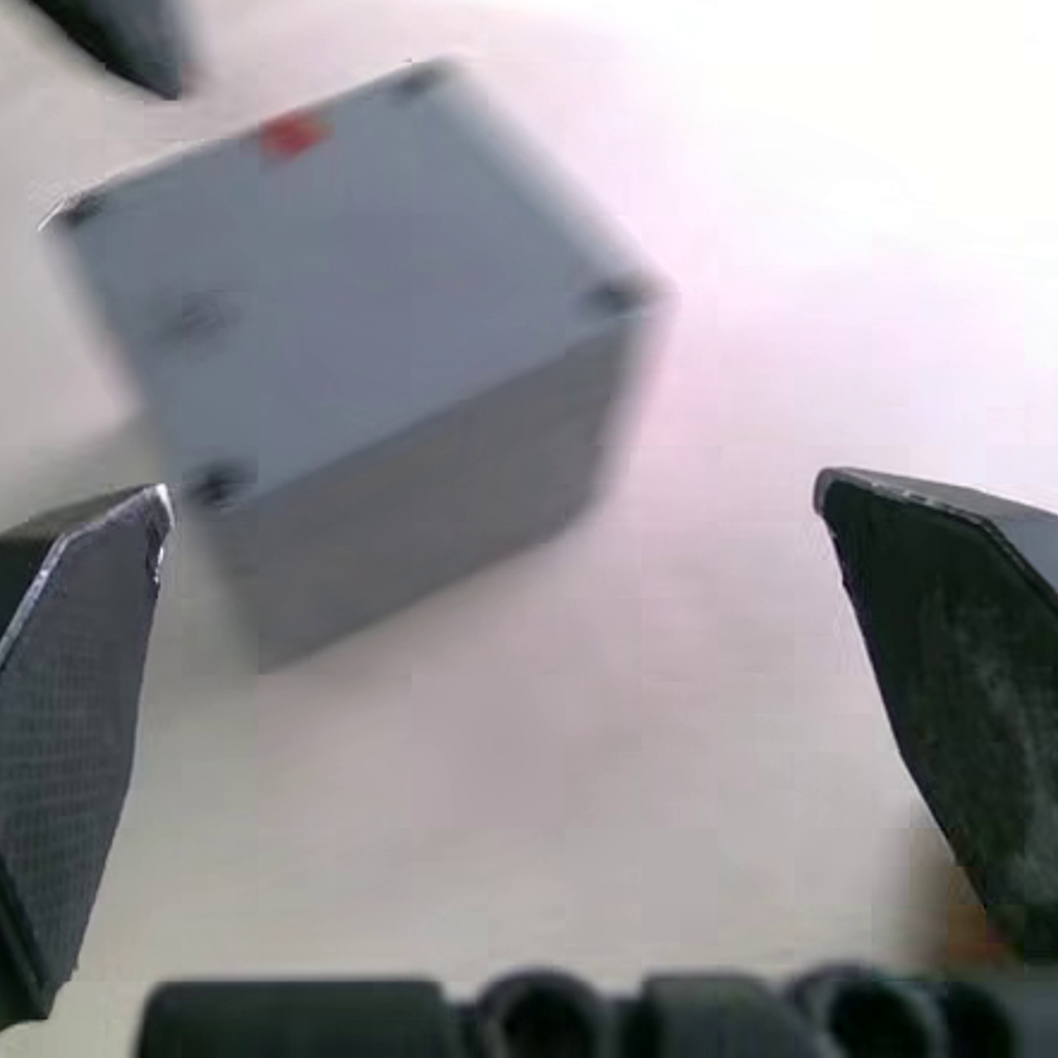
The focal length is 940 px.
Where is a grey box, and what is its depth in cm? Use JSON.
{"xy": [377, 333], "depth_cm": 13.7}
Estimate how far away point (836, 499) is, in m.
0.102
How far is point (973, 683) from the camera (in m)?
0.075
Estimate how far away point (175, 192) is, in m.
0.157
